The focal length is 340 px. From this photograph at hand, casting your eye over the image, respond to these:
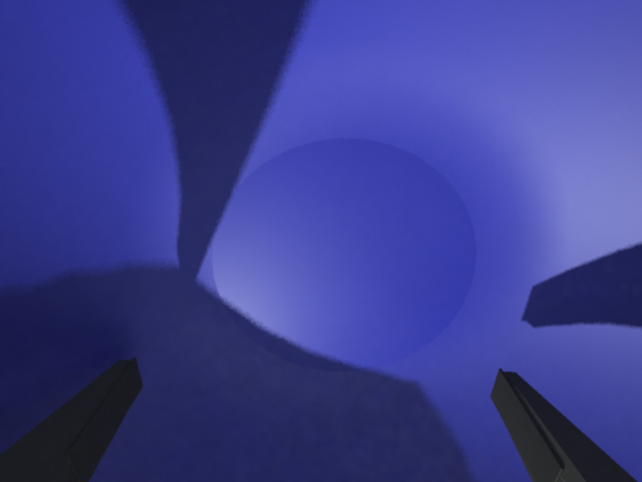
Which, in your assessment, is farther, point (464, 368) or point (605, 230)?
point (464, 368)

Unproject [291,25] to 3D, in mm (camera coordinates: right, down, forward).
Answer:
(-6, -41, 64)

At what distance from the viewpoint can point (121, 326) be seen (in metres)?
0.094

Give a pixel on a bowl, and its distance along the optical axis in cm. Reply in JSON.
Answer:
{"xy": [322, 230], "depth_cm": 9.3}

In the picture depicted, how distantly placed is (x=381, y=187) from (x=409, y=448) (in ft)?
0.285

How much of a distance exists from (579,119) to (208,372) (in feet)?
0.388

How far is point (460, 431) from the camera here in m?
0.107

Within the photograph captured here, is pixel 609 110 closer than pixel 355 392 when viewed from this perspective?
Yes

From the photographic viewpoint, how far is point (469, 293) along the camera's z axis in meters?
0.100

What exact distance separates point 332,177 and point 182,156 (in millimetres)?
37

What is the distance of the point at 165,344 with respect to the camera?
10.2 cm

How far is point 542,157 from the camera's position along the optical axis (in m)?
0.077

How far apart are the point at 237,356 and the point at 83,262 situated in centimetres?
5.3

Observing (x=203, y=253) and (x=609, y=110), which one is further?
(x=203, y=253)

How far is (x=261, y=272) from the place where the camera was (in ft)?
0.325

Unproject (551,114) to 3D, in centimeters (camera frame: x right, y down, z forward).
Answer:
(4.8, -2.6, 7.0)

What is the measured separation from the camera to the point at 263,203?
0.090 metres

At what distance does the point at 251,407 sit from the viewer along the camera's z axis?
0.113m
